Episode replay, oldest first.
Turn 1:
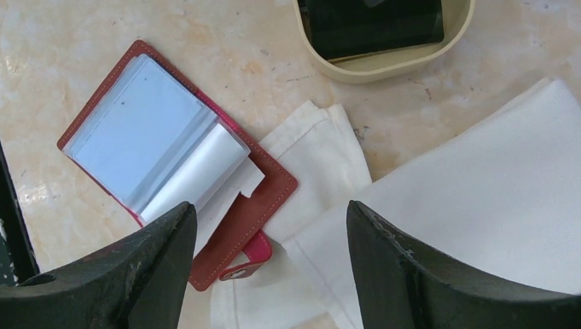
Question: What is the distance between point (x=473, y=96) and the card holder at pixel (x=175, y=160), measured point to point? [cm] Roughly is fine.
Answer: approximately 21 cm

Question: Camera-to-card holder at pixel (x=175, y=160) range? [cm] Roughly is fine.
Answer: approximately 26 cm

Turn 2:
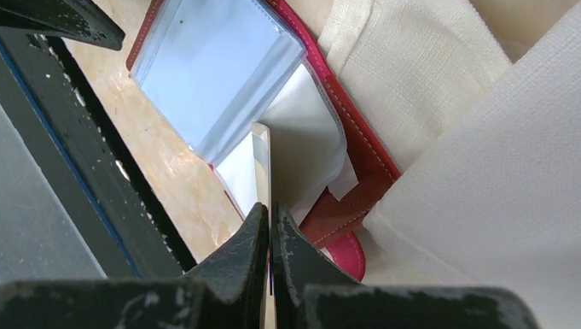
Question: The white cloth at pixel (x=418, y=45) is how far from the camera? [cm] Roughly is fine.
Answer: approximately 14 cm

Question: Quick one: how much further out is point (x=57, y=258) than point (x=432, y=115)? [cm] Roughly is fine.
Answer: approximately 26 cm

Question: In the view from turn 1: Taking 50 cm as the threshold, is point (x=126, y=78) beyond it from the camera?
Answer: no

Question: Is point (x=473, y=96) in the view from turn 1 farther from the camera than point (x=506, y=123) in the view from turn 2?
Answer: yes

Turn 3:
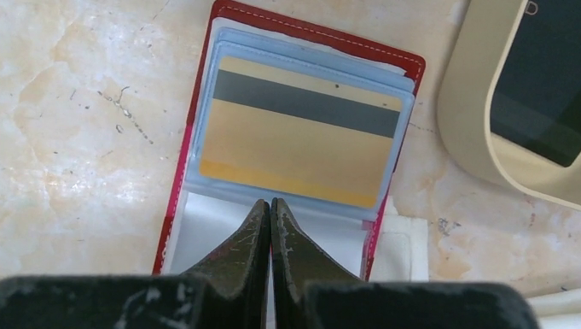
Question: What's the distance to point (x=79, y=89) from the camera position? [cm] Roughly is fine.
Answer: approximately 16 cm

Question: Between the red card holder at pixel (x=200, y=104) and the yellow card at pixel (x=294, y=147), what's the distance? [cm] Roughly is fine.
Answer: approximately 5 cm

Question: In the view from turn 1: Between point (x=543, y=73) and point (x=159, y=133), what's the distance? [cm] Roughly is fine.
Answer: approximately 27 cm

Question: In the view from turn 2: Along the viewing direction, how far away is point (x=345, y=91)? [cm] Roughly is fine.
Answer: approximately 15 cm

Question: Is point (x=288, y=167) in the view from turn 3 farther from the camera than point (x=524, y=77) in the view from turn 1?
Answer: no

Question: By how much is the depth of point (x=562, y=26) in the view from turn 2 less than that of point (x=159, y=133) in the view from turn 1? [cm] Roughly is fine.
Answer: 16 cm

